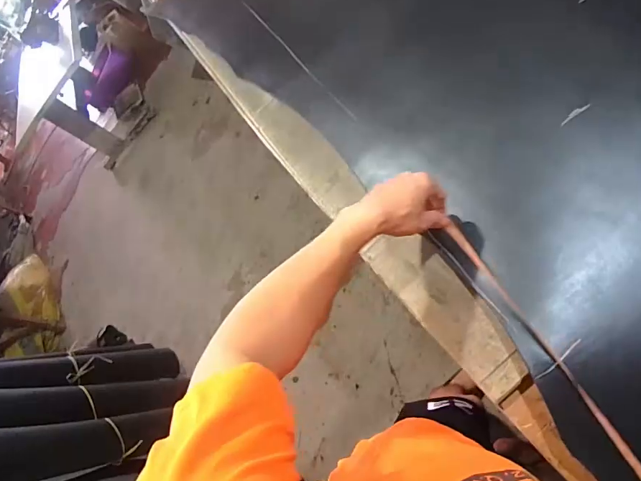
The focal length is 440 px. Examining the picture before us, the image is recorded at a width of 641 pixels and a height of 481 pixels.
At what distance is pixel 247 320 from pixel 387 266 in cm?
31.5

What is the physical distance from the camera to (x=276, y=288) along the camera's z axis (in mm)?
411

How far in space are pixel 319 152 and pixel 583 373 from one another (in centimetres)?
55.7

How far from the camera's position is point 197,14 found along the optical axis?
110.4 centimetres

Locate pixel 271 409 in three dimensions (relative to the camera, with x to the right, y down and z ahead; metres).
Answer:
(-0.039, 0.118, 0.300)

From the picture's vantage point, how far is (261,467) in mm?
231

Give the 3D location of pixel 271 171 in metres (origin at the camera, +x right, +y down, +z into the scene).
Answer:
(-0.213, -0.287, 1.855)

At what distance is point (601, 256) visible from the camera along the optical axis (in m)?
0.505

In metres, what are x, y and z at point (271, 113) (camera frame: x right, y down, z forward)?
(-0.104, -0.247, 0.848)

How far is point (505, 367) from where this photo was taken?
1.770 feet

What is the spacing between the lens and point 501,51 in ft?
2.135

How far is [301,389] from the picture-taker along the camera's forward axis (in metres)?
1.585

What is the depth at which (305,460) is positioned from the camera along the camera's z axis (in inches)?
61.11

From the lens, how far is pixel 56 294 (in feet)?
8.331
